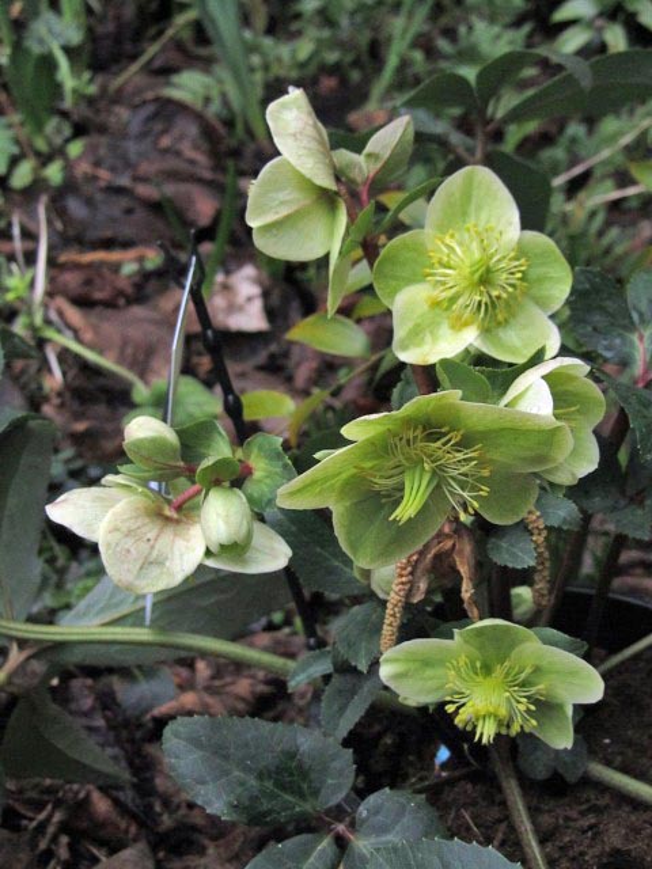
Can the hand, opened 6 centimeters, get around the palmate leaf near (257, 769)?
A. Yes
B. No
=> A
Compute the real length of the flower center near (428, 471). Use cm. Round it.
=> 3 centimeters
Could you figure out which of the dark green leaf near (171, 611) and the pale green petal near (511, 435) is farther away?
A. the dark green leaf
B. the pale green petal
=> A
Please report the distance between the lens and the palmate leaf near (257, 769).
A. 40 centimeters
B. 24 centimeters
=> A
